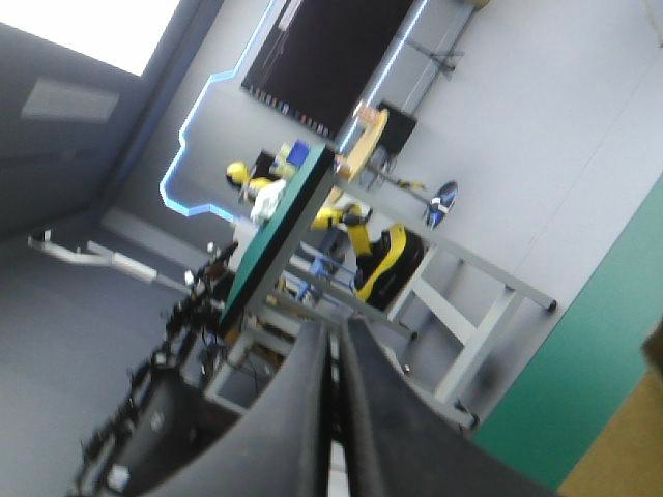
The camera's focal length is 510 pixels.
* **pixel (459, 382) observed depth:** 2.20 meters
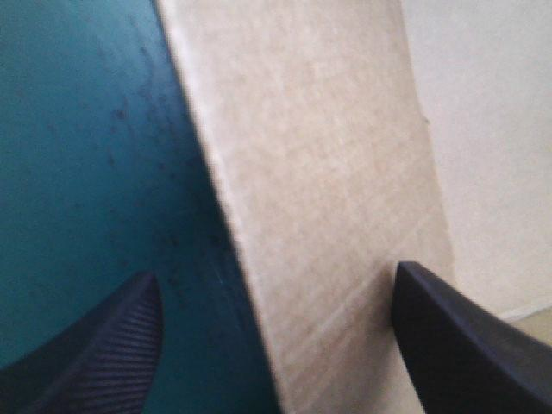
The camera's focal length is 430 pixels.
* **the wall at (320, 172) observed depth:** 0.10 meters
